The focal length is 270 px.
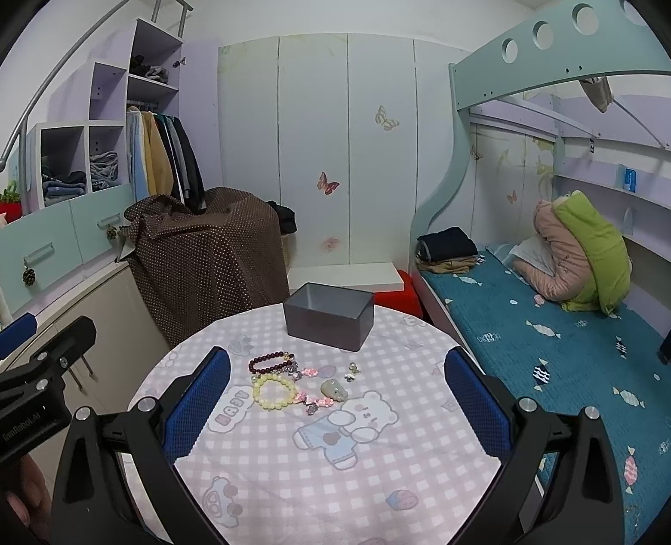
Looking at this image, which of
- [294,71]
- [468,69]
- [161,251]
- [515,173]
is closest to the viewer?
[161,251]

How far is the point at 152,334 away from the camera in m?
0.906

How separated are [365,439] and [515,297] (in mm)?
1137

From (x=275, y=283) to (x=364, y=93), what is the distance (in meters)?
1.136

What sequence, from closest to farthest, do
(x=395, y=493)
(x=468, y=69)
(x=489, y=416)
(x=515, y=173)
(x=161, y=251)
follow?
(x=489, y=416), (x=395, y=493), (x=161, y=251), (x=468, y=69), (x=515, y=173)

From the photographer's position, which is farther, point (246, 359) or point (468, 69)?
point (468, 69)

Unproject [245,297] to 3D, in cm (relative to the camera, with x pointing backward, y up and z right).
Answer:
(-84.5, -8.2, -29.7)

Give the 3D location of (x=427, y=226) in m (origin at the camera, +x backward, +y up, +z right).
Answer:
(-1.518, 0.281, 0.552)

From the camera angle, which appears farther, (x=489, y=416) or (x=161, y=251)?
(x=161, y=251)

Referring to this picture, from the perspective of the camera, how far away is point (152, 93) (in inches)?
37.88

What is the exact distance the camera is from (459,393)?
0.295 ft

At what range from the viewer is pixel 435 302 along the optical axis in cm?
118.2

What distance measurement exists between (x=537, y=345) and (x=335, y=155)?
1347mm

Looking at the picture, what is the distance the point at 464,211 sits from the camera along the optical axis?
4.906ft

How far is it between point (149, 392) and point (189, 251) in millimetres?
578

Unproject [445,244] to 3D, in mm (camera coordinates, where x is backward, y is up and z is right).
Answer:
(-1344, 149, 595)

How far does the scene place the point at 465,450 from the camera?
236mm

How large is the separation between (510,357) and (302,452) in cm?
77.8

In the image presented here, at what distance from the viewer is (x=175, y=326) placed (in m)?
0.945

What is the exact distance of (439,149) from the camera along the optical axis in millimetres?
1357

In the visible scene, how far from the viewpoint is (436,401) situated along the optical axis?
1.040ft

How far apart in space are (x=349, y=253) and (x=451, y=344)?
4.004 feet

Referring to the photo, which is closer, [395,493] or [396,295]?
[395,493]
